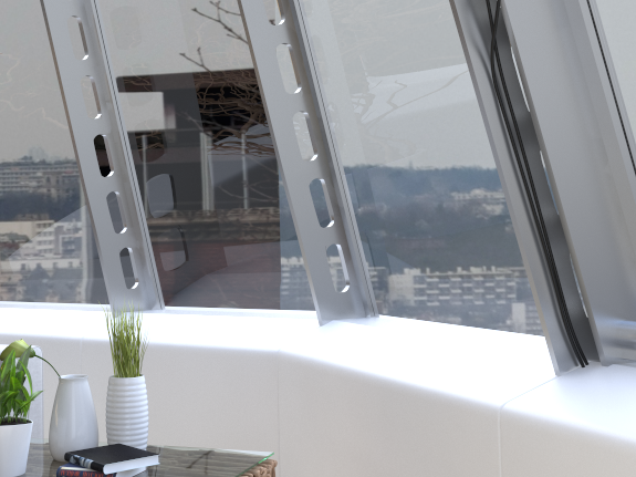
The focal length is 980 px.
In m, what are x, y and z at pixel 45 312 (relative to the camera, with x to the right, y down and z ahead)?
(-1.46, 0.40, 5.23)

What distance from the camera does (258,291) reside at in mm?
4750

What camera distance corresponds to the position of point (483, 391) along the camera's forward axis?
282 cm

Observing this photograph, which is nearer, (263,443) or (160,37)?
(263,443)

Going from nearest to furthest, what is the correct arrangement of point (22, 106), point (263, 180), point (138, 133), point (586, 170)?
point (586, 170) → point (263, 180) → point (138, 133) → point (22, 106)

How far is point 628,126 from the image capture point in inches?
105

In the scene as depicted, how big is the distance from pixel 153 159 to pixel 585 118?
105 inches

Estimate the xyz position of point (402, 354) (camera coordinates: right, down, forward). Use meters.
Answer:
(0.29, 0.40, 3.43)

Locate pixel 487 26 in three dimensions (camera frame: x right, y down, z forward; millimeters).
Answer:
(459, -577, 2660)

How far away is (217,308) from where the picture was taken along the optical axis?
492cm

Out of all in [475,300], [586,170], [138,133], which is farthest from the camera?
[138,133]

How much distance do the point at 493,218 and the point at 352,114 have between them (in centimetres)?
90

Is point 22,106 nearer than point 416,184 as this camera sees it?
No

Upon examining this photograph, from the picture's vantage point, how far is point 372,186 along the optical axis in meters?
4.04

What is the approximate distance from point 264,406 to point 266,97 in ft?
4.19

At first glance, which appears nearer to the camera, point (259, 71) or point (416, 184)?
point (416, 184)

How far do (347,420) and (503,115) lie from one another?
1.33m

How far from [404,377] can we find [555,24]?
3.92ft

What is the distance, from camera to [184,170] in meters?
4.76

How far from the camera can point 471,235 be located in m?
3.51

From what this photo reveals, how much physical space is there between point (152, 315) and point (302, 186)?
1167 mm

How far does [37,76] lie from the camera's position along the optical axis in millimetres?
5096

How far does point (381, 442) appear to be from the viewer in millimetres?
3268
